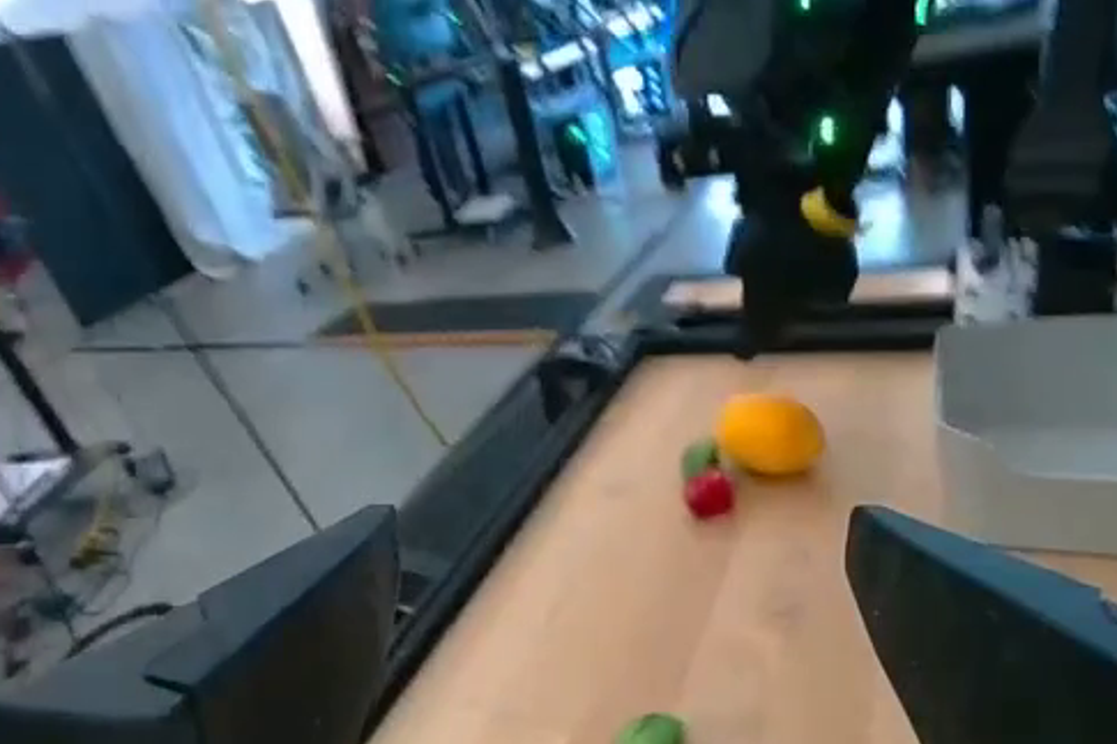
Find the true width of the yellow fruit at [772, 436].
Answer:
7.1 centimetres, roughly.
